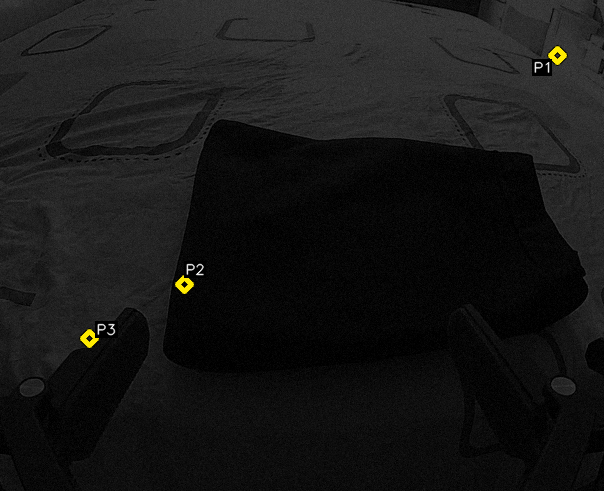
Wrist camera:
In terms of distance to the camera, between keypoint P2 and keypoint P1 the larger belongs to keypoint P1.
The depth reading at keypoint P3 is 20.8 cm.
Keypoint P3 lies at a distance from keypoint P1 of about 263.2 cm.
